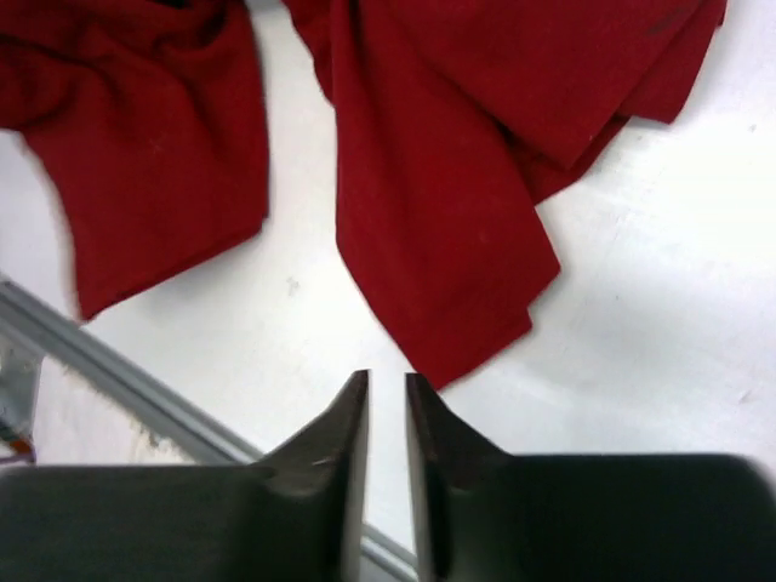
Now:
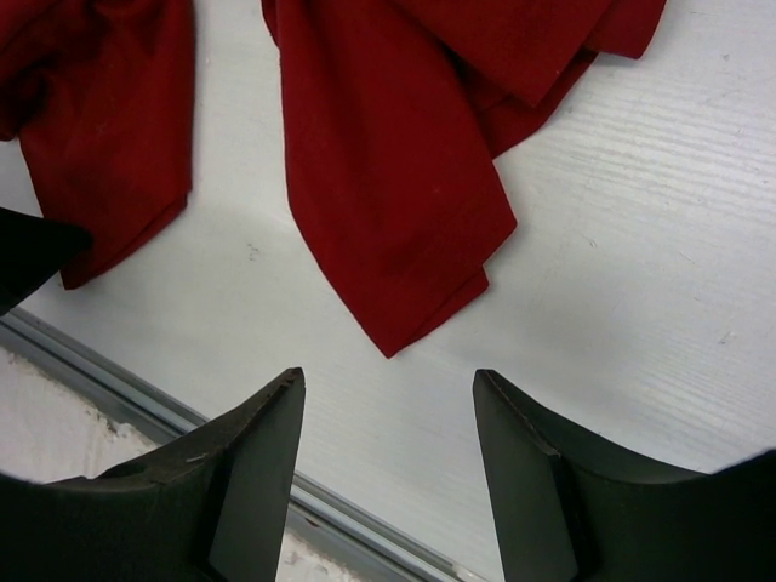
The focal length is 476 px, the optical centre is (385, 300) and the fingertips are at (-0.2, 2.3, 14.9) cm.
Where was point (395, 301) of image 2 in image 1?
[442, 339]
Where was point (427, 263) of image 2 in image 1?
[474, 304]
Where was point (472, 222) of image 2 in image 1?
[516, 267]
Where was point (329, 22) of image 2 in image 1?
[381, 81]
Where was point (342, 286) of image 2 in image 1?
[392, 324]
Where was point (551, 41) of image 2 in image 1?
[586, 107]
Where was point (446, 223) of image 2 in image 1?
[492, 267]
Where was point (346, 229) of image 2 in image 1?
[394, 272]
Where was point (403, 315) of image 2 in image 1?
[450, 352]
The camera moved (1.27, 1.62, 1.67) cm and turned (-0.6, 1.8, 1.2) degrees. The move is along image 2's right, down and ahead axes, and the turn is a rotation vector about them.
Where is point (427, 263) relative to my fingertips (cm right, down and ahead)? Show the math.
In image 1: (474, 304)
Lens distortion: small
Without the rotation = (474, 304) rotated by (0.6, -1.8, -1.2) degrees = (459, 297)
Parallax in y = 297 − 263 = 34 px
Pixels from centre = 297 − 300 = -3 px
Depth = (focal length × move down − pixels from centre × move ahead) ÷ parallax = (476 × 1.62 − (-3) × 1.67) ÷ 34 = (771.12 − (-5.01)) ÷ 34 = 776.13 ÷ 34 = 22.8 cm
Right of the camera = (x − centre x) × depth ÷ focal length = (427 − 385) × 22.8 ÷ 476 = 2.0 cm
Down from the camera = (y − centre y) × depth ÷ focal length = (263 − 300) × 22.8 ÷ 476 = -1.8 cm
From the fingertips = (right, down, depth) − fingertips = (2.0, -1.8, 22.8) − (-0.2, 2.3, 14.9) = (2.2, -4.1, 7.9) cm
If I closed now, would that point be between the fingertips? no
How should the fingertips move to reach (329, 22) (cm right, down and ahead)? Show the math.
In image 1: (381, 81)
Lens distortion: small
Without the rotation = (381, 81) rotated by (0.6, -1.8, -1.2) degrees = (361, 75)
Parallax in y = 75 − 22 = 53 px
Pixels from centre = 75 − 300 = -225 px
Depth = (focal length × move down − pixels from centre × move ahead) ÷ parallax = (476 × 1.62 − (-225) × 1.67) ÷ 53 = (771.12 − (-375.75)) ÷ 53 = 1146.87 ÷ 53 = 21.6 cm
Right of the camera ≈ -2.6 cm
Down from the camera ≈ -12.8 cm
From the fingertips = (right, down, depth) − fingertips = (-2.6, -12.8, 21.6) − (-0.2, 2.3, 14.9) = (-2.4, -15.1, 6.7) cm
If I closed now, would that point be between the fingertips? no
